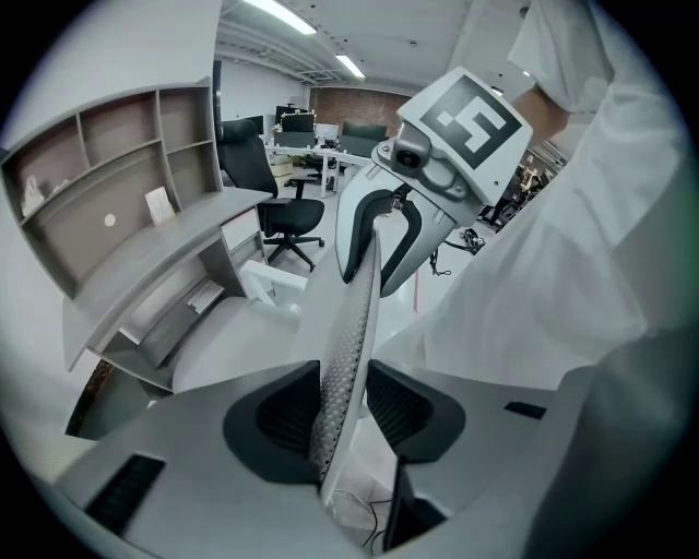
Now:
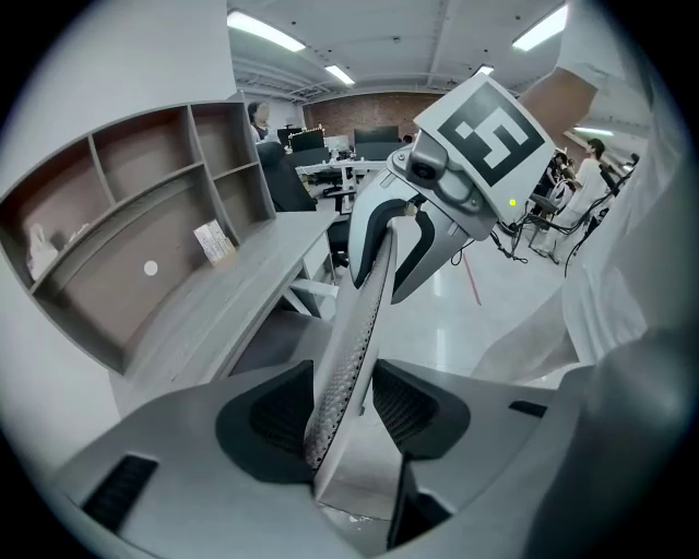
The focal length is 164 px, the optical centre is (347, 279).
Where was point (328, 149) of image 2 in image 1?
[315, 135]
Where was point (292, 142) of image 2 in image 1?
[283, 121]
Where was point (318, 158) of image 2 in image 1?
[304, 142]
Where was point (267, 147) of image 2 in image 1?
[238, 125]
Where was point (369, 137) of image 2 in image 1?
[357, 131]
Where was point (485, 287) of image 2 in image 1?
[428, 297]
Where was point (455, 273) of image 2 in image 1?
hidden
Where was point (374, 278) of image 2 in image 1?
moved
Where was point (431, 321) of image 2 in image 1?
hidden
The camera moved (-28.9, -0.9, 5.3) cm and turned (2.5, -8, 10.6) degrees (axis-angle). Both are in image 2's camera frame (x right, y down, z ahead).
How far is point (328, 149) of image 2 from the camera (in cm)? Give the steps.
Same point in image 1: (315, 135)
Lens distortion: too large to triangulate
Estimated depth ≈ 210.0 cm
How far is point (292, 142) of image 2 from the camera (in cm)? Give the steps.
Same point in image 1: (283, 121)
Lens distortion: too large to triangulate
Estimated depth ≈ 219.2 cm
